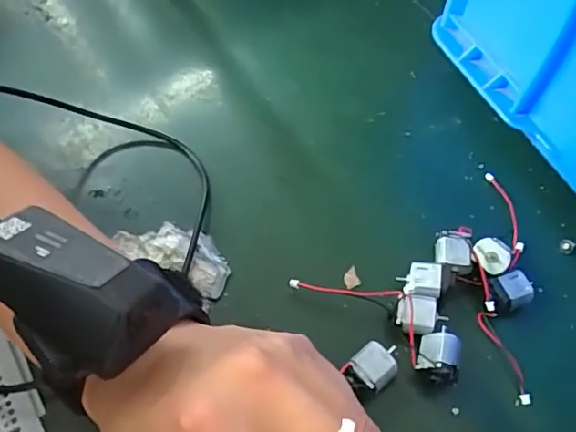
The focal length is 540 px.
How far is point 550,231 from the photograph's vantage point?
1.000ft

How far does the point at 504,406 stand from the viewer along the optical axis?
10.17 inches

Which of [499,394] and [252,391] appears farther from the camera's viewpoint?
[499,394]

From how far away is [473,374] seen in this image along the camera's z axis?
0.26 m

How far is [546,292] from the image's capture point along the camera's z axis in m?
0.29

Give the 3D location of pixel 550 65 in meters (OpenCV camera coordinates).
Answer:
(0.141, -0.081, 0.285)

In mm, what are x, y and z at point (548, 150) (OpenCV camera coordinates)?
(150, -38, 306)

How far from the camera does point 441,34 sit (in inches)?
13.95

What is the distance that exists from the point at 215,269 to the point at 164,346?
0.10 metres

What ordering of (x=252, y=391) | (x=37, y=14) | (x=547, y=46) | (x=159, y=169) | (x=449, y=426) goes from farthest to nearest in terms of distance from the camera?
(x=37, y=14)
(x=159, y=169)
(x=547, y=46)
(x=449, y=426)
(x=252, y=391)

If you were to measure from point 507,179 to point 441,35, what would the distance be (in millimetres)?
107

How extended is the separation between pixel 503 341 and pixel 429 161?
118mm

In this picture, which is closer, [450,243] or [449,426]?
[449,426]

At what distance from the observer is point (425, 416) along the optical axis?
258mm

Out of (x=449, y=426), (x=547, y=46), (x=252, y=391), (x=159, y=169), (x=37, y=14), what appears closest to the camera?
(x=252, y=391)

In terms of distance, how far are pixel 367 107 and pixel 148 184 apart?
5.90 inches

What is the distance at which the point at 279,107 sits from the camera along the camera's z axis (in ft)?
1.22

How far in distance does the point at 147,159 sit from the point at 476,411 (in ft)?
0.76

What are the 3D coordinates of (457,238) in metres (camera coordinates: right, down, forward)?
(0.092, 0.012, 0.289)

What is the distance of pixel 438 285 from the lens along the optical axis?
27.5 cm

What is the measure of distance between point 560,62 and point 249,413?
243mm

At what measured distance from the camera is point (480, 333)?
27.5 cm

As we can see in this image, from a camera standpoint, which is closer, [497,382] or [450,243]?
[497,382]
